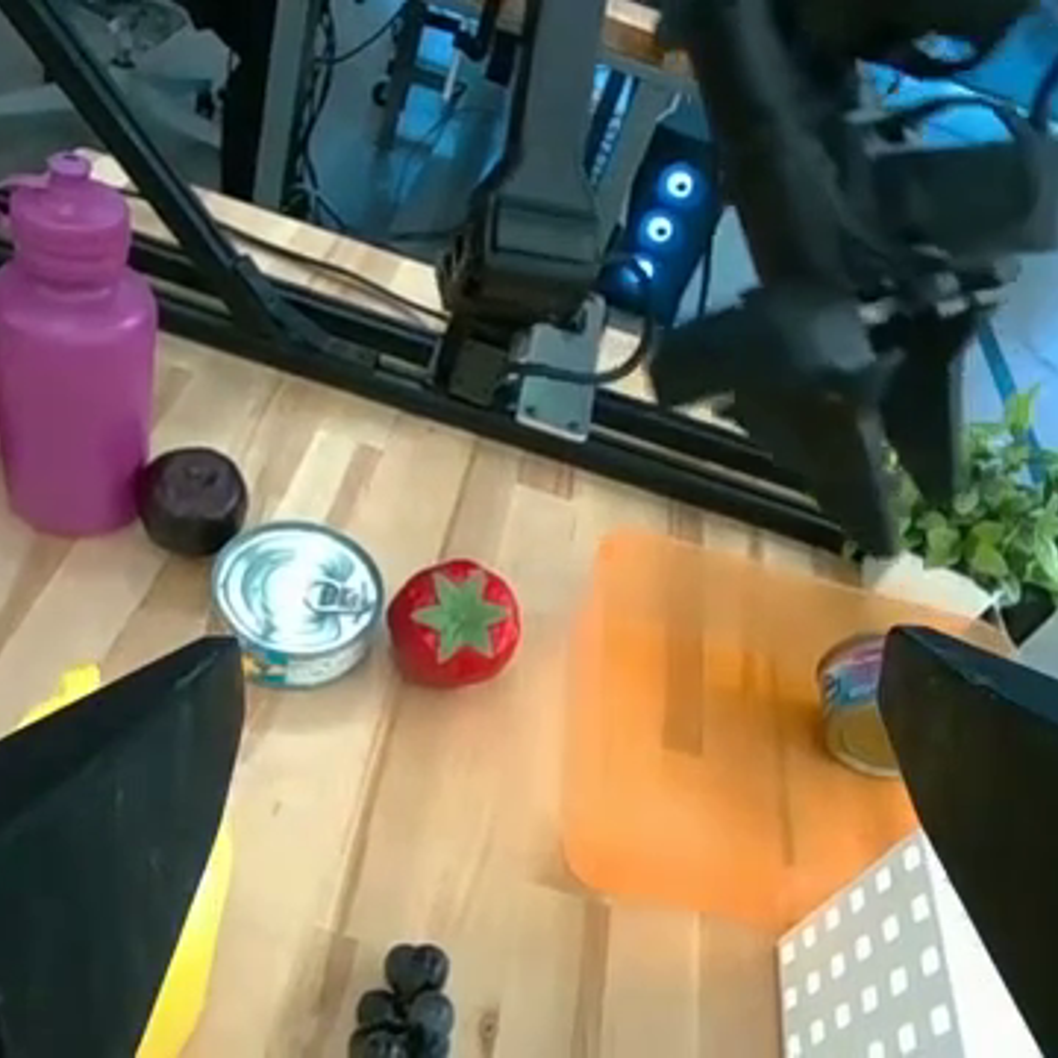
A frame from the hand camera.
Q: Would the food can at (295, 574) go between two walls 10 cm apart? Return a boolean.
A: true
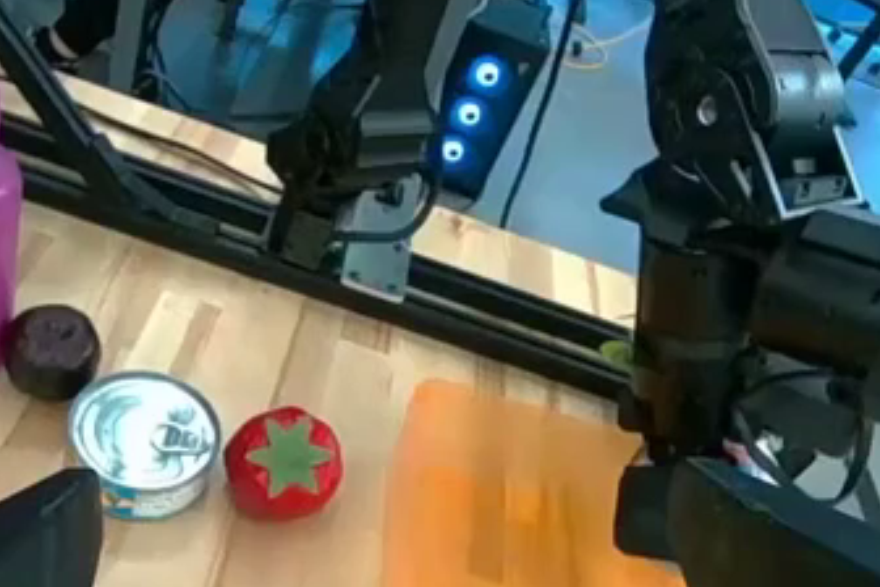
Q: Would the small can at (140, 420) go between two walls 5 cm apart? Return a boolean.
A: false
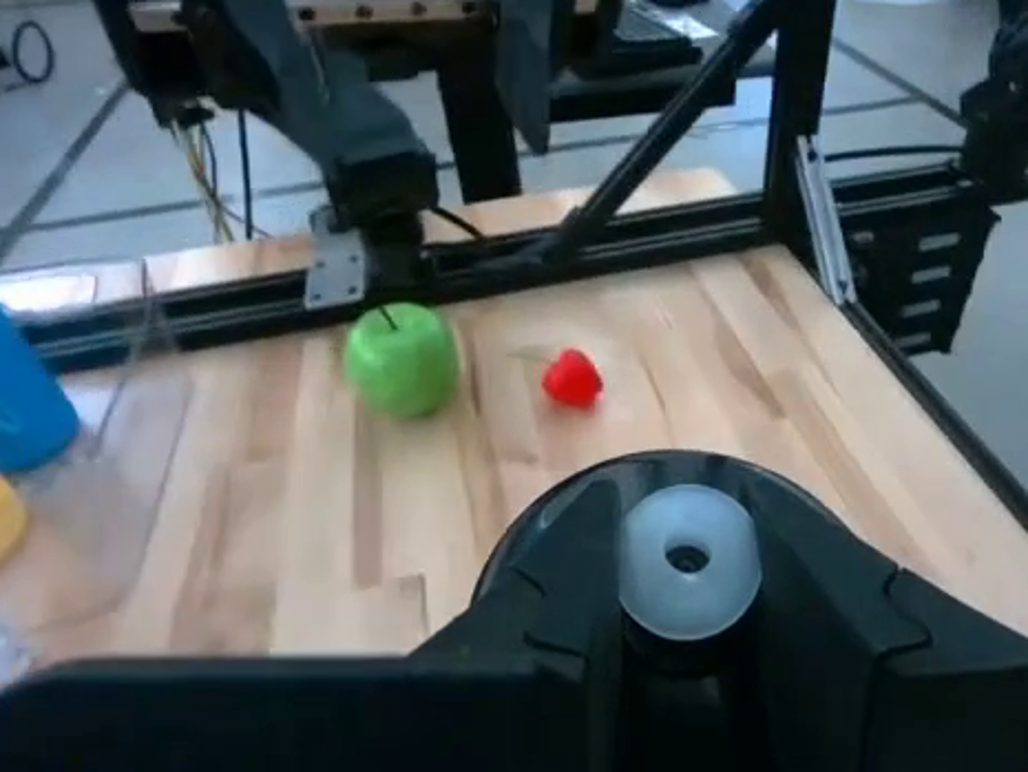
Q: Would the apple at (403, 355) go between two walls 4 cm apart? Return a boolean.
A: false
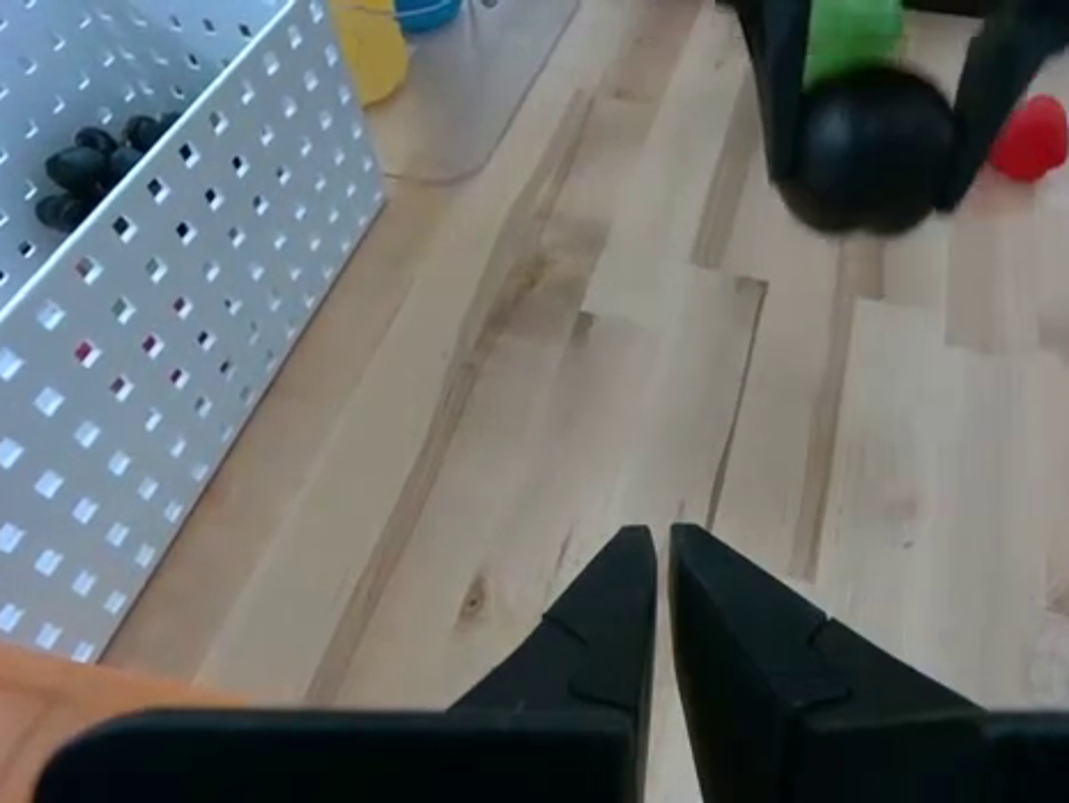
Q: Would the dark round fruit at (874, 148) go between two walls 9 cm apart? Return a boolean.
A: true
